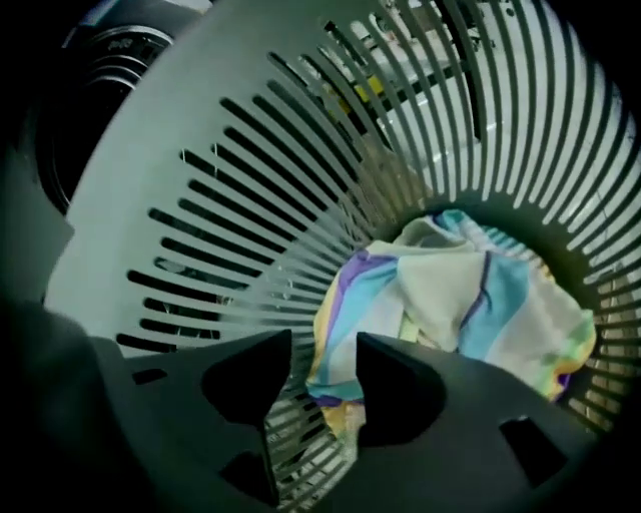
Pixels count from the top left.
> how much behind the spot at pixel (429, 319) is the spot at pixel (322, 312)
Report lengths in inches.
2.1 inches
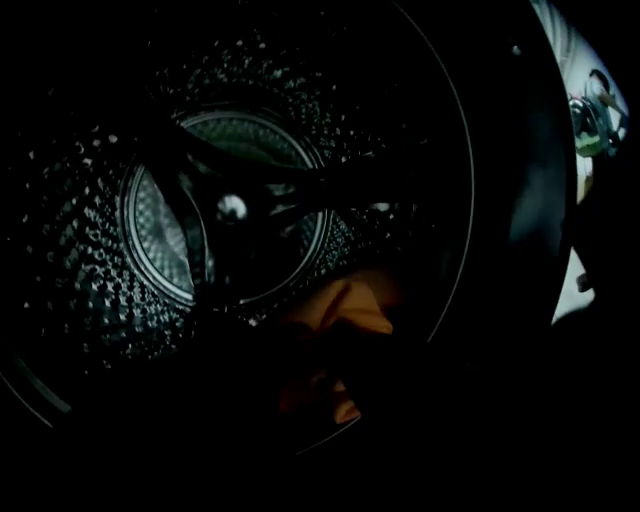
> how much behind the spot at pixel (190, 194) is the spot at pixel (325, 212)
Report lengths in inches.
6.6 inches
